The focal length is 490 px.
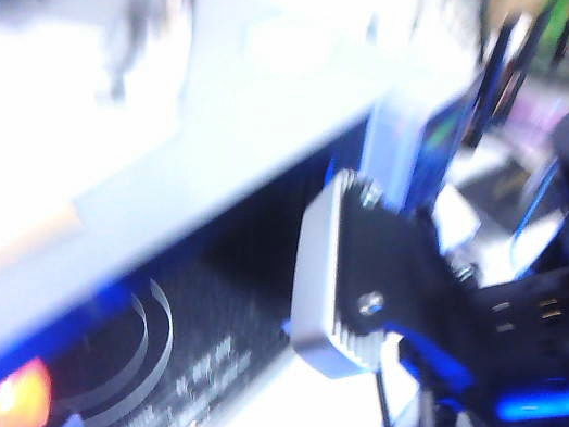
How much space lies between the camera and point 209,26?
0.380m

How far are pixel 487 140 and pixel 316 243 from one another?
61.6 cm

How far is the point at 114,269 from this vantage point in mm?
213

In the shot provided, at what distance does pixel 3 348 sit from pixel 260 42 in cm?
26.4

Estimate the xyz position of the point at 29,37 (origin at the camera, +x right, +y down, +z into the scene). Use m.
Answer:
(-0.171, -0.118, 0.346)

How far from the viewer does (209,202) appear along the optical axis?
244 millimetres

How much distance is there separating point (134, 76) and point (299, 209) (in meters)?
0.148

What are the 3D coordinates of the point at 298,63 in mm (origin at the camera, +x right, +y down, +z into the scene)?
(10, -105, 347)

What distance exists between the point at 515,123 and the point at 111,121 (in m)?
0.651

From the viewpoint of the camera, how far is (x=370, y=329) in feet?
0.469

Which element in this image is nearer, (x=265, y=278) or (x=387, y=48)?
(x=387, y=48)

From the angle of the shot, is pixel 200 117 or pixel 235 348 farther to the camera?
pixel 235 348

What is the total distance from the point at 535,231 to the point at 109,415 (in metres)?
0.526

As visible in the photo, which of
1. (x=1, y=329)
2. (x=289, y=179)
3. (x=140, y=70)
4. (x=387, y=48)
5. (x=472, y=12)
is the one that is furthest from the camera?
(x=472, y=12)

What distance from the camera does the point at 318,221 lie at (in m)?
0.162

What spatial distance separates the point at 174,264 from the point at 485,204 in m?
0.472

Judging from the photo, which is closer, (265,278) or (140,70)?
(140,70)

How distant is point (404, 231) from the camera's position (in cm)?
17.2

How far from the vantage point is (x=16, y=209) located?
0.231 metres

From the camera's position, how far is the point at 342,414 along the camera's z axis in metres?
0.432

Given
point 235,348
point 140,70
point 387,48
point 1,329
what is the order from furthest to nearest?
1. point 235,348
2. point 387,48
3. point 140,70
4. point 1,329

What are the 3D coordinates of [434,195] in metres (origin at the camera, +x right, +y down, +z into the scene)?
(0.122, -0.015, 0.395)

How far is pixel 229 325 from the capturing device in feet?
1.484
